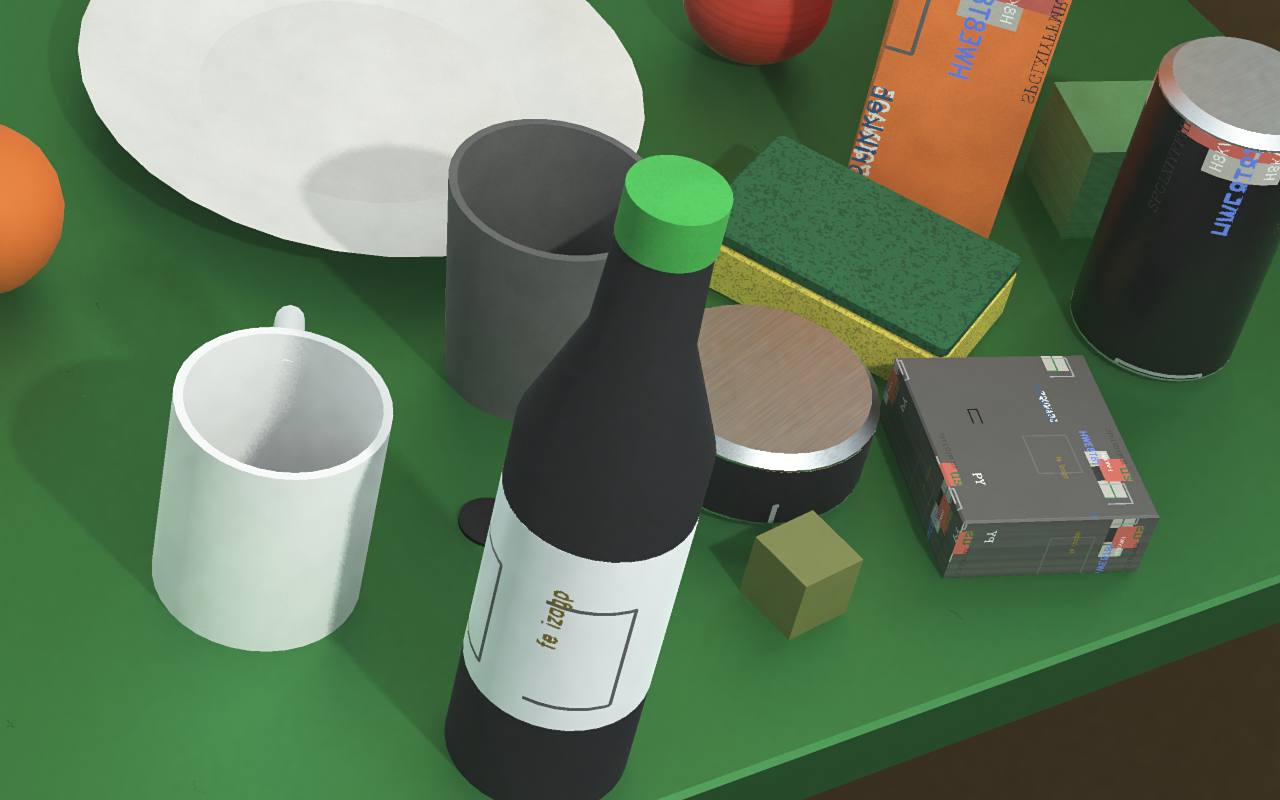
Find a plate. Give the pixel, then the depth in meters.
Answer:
[343,102], 1.204 meters

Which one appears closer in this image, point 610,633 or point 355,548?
point 610,633

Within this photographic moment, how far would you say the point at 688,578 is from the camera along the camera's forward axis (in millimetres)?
1055

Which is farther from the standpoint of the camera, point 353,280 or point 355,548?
point 353,280

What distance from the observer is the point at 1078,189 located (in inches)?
48.03

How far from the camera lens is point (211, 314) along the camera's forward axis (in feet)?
3.629

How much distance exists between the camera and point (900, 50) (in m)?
1.169

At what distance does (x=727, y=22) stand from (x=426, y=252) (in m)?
0.194

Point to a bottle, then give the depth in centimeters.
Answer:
[595, 510], 87.7 centimeters

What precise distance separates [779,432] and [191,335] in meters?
0.213

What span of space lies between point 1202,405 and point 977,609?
6.29 inches

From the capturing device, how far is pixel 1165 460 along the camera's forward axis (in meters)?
1.149

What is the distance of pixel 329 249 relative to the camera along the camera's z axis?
1116 mm

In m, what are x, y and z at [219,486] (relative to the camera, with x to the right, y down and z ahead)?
(-0.130, 0.027, 0.948)

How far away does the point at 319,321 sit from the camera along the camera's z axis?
1.114m

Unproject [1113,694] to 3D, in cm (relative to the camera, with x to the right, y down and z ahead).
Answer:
(27.9, 17.4, 181.0)

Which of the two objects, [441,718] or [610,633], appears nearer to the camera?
[610,633]

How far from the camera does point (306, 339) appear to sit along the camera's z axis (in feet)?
3.247

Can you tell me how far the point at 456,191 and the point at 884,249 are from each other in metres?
0.194
